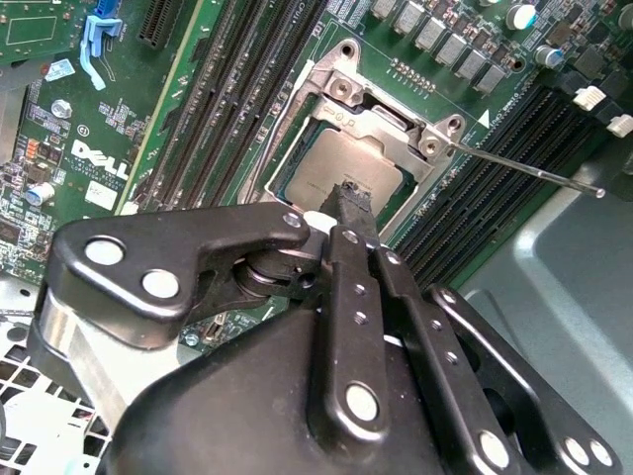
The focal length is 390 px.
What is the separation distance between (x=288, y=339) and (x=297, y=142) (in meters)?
0.11

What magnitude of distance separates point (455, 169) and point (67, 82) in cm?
17.2

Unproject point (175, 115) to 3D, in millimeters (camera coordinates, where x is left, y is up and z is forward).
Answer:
(57, 49, 160)

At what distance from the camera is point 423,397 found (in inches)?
3.15

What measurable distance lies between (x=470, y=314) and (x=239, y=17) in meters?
0.13

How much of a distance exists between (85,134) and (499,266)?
0.21 m

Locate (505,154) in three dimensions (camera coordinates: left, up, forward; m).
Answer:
(-0.085, 0.036, 0.174)

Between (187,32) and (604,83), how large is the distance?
0.16 metres

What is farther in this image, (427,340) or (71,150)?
(71,150)

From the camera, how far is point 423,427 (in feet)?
0.24

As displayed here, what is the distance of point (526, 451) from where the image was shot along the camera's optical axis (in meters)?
0.09

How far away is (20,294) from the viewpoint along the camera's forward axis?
0.779 feet

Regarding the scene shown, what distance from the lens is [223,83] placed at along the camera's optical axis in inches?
6.20

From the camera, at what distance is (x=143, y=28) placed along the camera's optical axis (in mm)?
143

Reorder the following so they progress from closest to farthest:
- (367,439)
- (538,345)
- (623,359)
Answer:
(367,439)
(623,359)
(538,345)

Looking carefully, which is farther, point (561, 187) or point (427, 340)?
point (561, 187)

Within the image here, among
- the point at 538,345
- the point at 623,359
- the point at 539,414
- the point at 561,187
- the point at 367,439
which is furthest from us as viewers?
the point at 561,187

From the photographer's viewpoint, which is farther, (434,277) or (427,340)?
(434,277)

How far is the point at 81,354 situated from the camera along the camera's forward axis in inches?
2.67

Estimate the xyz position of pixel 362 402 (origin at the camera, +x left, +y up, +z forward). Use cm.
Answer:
(-0.7, -2.7, 6.2)

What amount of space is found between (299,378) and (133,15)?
0.496 feet

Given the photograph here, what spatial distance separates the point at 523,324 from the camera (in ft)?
0.56

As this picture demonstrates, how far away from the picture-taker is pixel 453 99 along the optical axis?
16.4 cm
